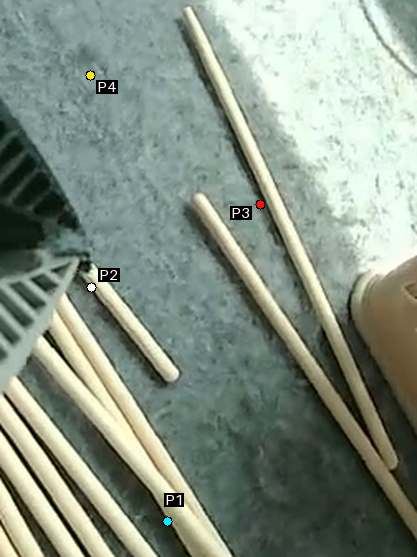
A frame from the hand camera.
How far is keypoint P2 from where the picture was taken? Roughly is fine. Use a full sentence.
Along the camera's viewing axis, keypoint P2 is 25 centimeters out.
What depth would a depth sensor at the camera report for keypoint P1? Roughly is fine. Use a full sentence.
From the look of it, keypoint P1 is 23 centimeters from the camera.
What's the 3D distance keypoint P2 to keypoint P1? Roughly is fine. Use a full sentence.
As the crow flies, keypoint P2 to keypoint P1 is 8 centimeters.
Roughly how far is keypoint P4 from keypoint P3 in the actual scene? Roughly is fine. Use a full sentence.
A straight line from keypoint P4 to keypoint P3 would be 8 centimeters long.
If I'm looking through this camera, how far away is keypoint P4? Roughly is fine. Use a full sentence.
In camera coordinates, keypoint P4 has a depth of 28 centimeters.
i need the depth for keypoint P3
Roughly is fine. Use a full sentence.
The picture puts keypoint P3 at a depth of 28 centimeters.
